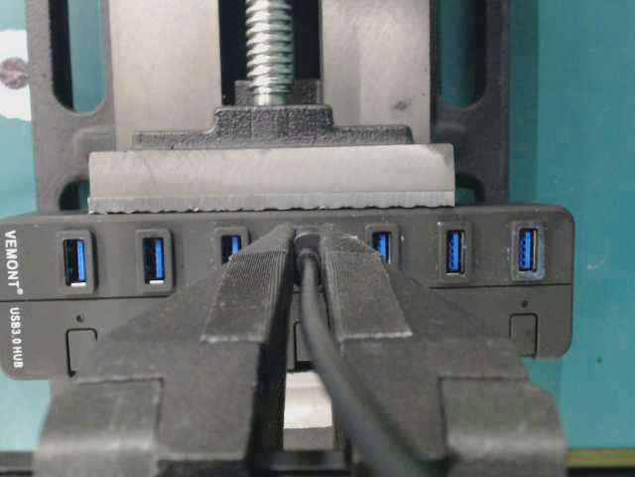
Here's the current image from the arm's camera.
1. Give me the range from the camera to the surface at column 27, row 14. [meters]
0.199
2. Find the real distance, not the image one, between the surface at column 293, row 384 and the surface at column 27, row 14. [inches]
5.5
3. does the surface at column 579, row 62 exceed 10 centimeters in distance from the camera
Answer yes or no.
yes
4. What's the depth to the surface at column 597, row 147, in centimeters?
23.3
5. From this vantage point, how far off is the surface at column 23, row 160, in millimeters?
216
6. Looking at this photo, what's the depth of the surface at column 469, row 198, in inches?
8.6
